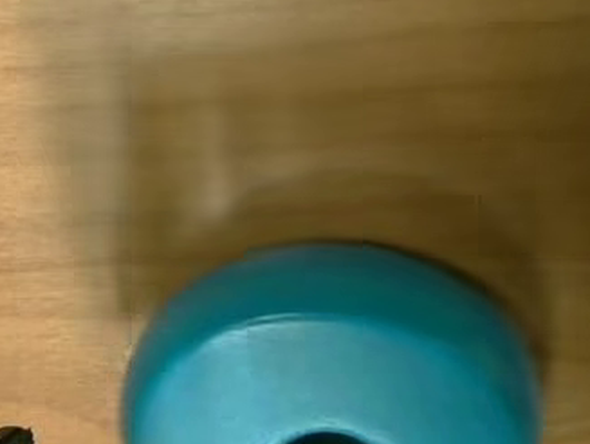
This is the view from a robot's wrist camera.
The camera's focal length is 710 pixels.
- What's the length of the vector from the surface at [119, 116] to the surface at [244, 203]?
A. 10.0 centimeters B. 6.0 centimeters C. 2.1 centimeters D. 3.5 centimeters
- C
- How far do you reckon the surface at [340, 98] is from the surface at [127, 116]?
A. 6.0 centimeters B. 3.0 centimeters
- B
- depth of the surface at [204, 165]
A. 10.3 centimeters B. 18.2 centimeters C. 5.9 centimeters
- A
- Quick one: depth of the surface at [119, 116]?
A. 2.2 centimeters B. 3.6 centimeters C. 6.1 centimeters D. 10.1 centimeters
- D
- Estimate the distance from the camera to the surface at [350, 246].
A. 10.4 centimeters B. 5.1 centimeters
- A
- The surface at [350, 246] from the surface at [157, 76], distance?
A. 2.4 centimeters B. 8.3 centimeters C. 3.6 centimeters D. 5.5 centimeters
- C
